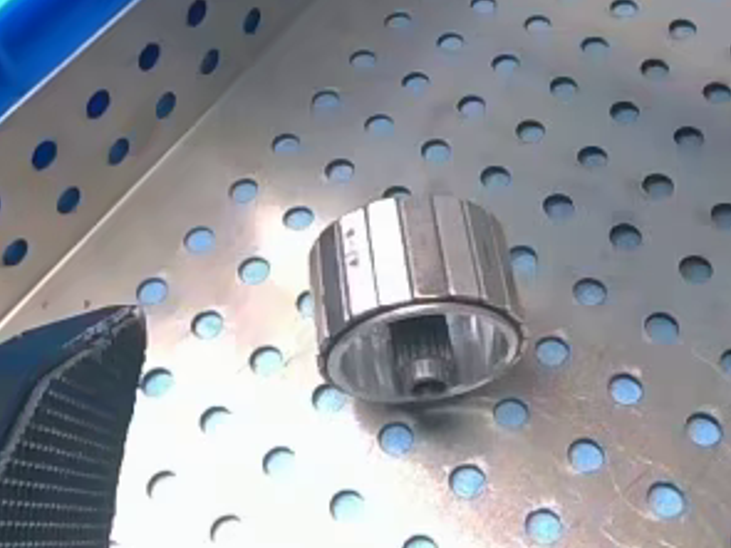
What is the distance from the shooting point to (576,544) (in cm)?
18.6

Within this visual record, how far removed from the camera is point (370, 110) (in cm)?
24.6

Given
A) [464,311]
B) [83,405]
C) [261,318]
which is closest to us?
[83,405]

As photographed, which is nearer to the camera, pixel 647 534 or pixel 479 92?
pixel 647 534

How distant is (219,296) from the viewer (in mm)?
220

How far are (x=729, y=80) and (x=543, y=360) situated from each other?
0.093 m

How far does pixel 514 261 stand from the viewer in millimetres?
221

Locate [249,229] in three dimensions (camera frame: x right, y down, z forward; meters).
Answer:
(-0.027, -0.011, 0.229)

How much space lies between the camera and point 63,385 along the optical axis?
8.1 centimetres

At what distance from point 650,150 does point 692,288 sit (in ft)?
0.127

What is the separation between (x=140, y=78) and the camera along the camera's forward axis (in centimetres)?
21.5

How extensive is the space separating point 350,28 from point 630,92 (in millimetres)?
75

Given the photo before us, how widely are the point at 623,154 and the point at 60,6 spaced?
5.16 inches

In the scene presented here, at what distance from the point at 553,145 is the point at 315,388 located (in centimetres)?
8.4

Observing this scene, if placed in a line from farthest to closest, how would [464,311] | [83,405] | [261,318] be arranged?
1. [261,318]
2. [464,311]
3. [83,405]

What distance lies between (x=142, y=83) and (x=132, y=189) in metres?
0.029

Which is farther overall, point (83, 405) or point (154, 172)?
point (154, 172)

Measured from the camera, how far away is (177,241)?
0.228 metres

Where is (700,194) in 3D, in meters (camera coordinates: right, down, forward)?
(0.077, -0.018, 0.226)

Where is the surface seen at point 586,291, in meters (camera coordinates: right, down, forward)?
(0.048, 0.004, 0.216)

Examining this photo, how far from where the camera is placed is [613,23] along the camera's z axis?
257 mm

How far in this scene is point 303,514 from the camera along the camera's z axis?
7.58 inches
